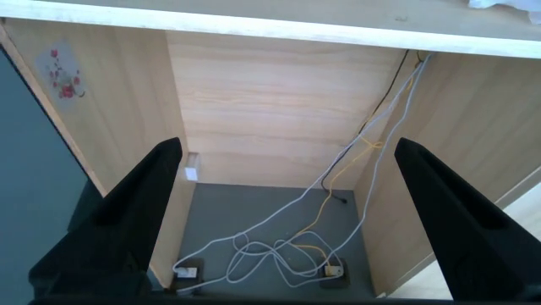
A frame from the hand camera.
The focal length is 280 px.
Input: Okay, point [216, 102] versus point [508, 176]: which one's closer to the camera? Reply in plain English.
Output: Between point [216, 102] and point [508, 176], the one closer to the camera is point [508, 176].
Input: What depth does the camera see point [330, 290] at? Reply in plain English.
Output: The distance between the lens and point [330, 290] is 106.1 cm.
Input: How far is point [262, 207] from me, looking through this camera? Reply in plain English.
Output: Point [262, 207] has a depth from the camera of 123.7 cm.
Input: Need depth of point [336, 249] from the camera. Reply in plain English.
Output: The camera sees point [336, 249] at a depth of 114.1 cm.
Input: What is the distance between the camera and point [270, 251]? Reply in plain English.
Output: From where the picture was taken, point [270, 251] is about 112.1 cm away.
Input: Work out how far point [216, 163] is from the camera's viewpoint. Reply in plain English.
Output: The distance between the camera and point [216, 163] comes out to 119.1 cm.
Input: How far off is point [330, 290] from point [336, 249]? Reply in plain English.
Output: The distance of point [336, 249] from point [330, 290] is about 15.3 cm.
